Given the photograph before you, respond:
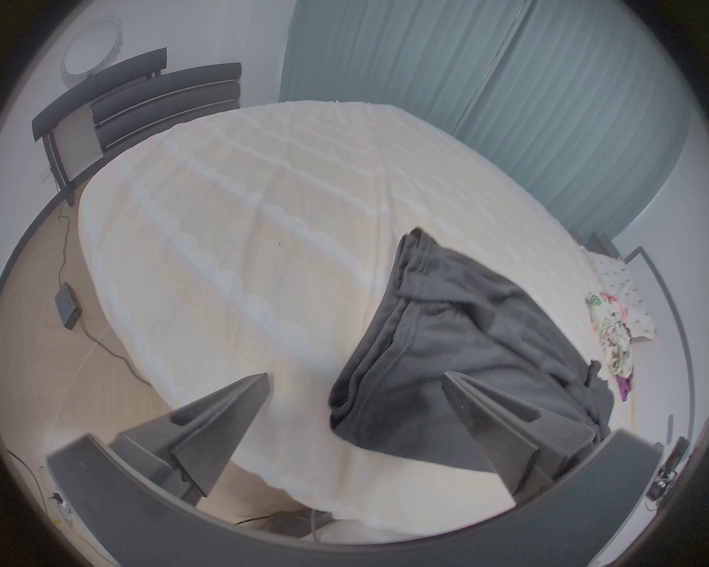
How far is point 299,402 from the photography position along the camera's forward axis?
0.097 metres

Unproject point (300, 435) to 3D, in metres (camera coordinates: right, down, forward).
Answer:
(-0.030, 0.085, 0.088)

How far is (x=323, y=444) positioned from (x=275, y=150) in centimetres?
33.5

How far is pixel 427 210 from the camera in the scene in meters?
0.242

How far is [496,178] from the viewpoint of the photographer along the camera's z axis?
0.598 metres

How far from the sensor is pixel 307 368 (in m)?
0.108

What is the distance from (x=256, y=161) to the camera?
207mm

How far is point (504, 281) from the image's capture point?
191 millimetres

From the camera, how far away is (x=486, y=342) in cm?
14.3

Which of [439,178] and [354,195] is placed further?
[439,178]

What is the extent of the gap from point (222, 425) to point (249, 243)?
126mm

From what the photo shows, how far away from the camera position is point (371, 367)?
11.3 centimetres

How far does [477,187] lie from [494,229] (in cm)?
19.2

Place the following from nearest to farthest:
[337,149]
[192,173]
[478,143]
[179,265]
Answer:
[179,265]
[192,173]
[337,149]
[478,143]

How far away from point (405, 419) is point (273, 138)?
39.2 centimetres

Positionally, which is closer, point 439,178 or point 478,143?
point 439,178

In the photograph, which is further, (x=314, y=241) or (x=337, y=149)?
(x=337, y=149)

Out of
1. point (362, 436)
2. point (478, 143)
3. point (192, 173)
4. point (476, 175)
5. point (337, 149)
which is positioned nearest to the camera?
point (362, 436)

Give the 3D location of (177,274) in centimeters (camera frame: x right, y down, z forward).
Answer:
(-12.9, -0.7, 11.0)

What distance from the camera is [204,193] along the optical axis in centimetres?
15.4

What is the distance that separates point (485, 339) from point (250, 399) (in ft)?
0.586

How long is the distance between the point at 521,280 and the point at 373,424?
0.298 metres

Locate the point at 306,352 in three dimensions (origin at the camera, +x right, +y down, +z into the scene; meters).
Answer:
(-0.029, 0.042, 0.112)
